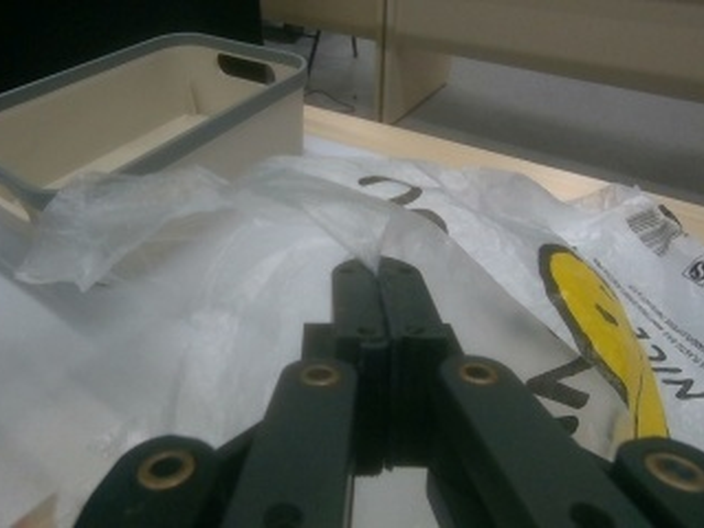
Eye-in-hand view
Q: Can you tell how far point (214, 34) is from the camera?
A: 1278 millimetres from the camera.
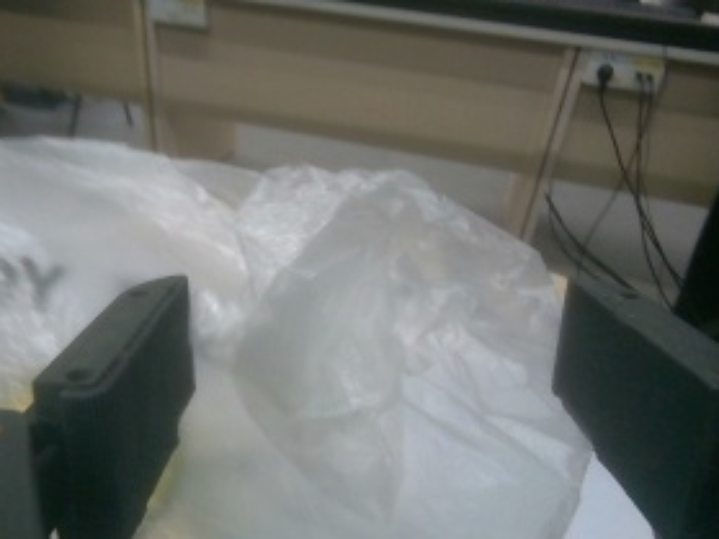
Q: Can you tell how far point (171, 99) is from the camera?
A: 1735 millimetres from the camera.
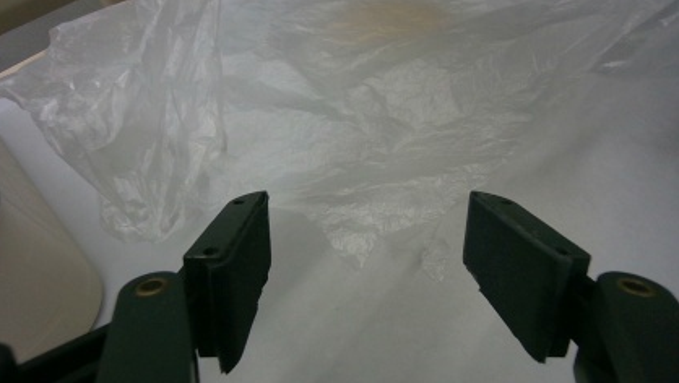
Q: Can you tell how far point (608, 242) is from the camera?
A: 169 millimetres from the camera.
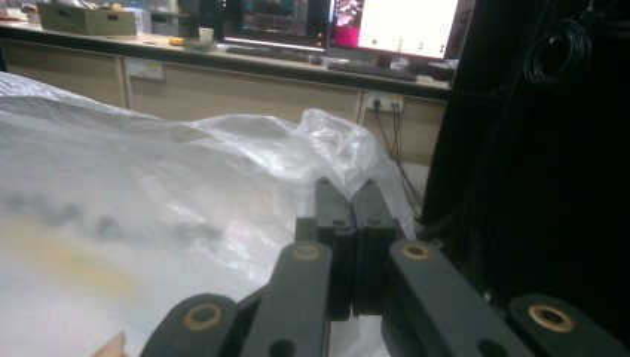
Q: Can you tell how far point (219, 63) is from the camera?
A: 1134 millimetres from the camera.
